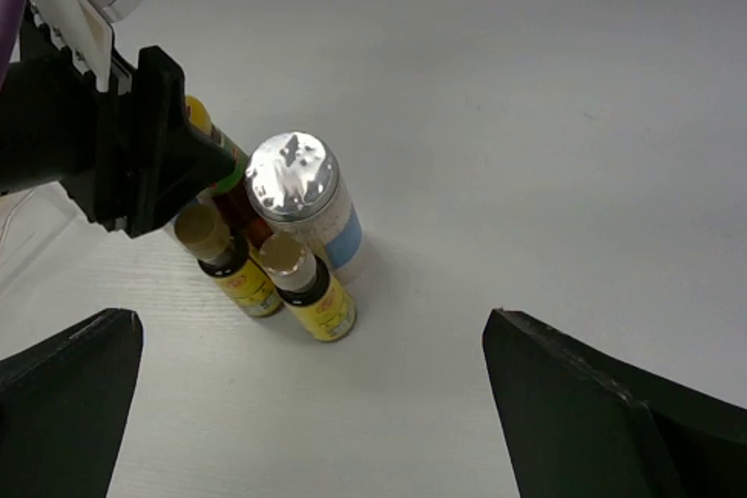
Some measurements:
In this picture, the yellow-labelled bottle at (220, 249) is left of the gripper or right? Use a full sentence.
For alignment with the yellow-labelled bottle at (220, 249), the direction of travel is left.
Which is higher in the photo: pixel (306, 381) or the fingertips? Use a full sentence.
In the photo, the fingertips appear higher than pixel (306, 381).
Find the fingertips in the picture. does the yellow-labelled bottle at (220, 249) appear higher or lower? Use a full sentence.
The yellow-labelled bottle at (220, 249) is higher in the picture.
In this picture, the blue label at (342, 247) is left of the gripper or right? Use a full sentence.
For alignment with the blue label at (342, 247), the direction of travel is right.
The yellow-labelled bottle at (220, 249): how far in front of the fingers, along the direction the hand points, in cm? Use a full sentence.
In the pointing direction, the distance still to close between the jaws and the yellow-labelled bottle at (220, 249) is 15.7 centimeters.
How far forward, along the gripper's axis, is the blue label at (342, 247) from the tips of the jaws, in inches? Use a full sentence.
Projected onto the approach axis, the distance from the fingertips to the blue label at (342, 247) comes to 7.4 inches.
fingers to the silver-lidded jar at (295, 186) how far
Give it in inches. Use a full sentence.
The distance separating the silver-lidded jar at (295, 186) from the fingertips is 8.5 inches.
